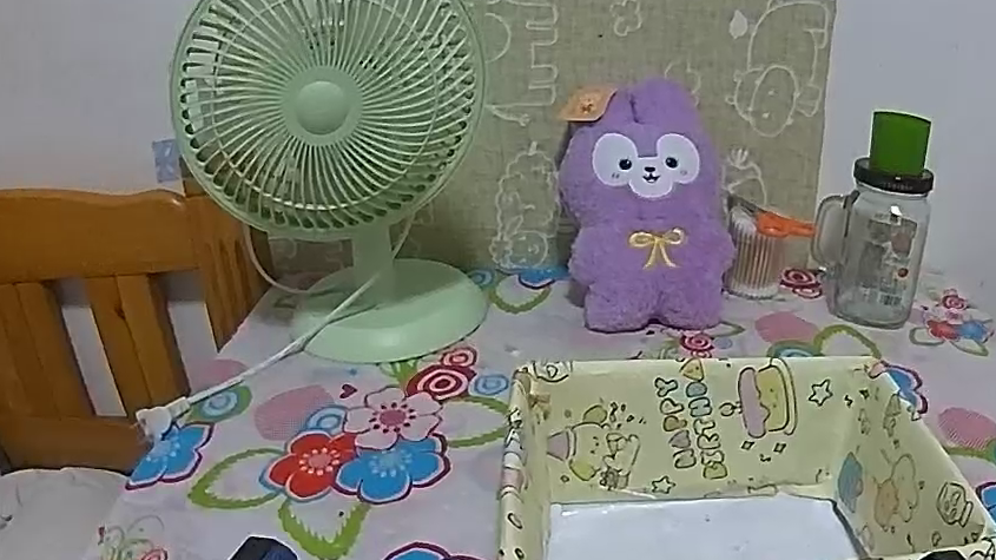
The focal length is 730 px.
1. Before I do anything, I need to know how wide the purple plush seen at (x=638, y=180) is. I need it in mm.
Close to 127 millimetres.
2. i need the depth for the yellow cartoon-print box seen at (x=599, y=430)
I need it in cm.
37.3 centimetres.
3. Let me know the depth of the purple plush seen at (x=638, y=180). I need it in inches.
23.1 inches.
